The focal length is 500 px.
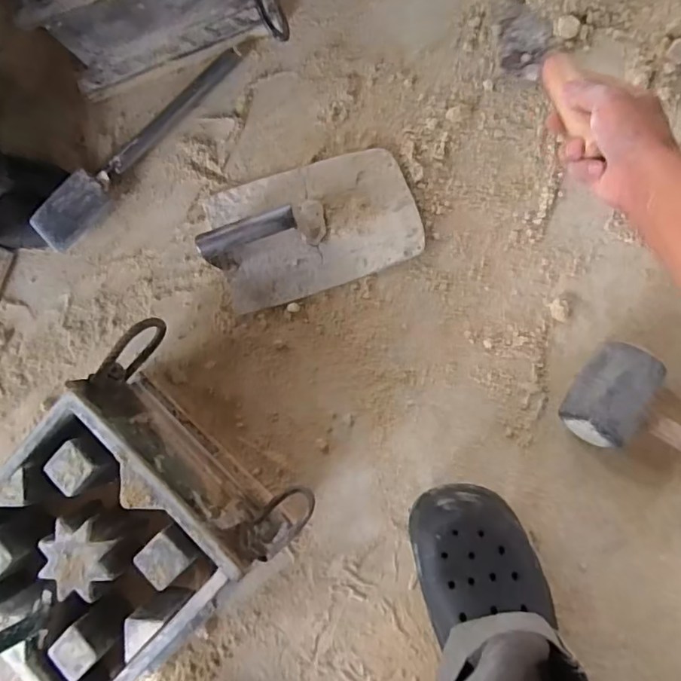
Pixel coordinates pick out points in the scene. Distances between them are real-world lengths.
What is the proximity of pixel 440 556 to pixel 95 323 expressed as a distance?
468 millimetres

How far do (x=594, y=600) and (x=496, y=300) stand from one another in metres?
0.33

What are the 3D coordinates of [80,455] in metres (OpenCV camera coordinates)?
(-0.239, 0.106, 0.462)

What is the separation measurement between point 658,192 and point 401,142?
0.27m

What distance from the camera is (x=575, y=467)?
541mm

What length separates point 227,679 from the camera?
0.57 metres

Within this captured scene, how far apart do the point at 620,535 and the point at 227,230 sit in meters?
0.52

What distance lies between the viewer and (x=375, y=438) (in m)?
0.55

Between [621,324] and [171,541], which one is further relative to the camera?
[621,324]

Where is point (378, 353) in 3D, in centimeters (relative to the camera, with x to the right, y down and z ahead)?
(4.2, 1.5, 55.5)

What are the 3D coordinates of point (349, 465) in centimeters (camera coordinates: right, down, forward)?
(1.0, 13.9, 55.5)

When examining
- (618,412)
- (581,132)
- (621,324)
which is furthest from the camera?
(621,324)

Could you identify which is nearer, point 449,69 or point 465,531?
point 465,531

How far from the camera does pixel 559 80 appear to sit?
1.477 feet

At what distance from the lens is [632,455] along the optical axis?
21.01 inches

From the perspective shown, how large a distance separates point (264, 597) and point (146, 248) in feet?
1.39

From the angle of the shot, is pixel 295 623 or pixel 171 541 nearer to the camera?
pixel 171 541

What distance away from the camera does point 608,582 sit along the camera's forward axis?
52.0 centimetres

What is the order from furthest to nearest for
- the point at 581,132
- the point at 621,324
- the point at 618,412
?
the point at 621,324, the point at 618,412, the point at 581,132

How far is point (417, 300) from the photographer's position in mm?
554

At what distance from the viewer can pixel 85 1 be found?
1.588 ft

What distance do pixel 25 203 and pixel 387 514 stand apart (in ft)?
1.79

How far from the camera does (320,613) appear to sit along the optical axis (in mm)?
551
